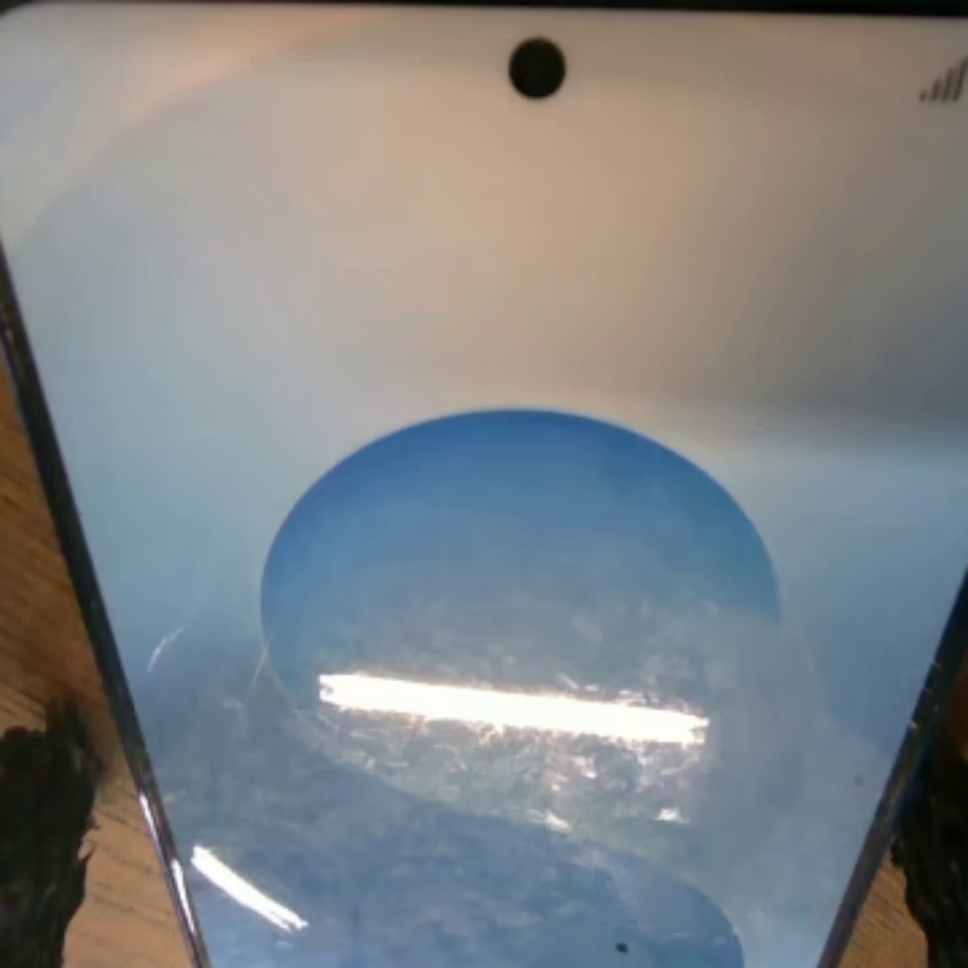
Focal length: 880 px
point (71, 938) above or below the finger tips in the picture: Below.
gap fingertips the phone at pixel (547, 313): 5.6 cm.
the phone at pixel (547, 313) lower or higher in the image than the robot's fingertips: Higher.
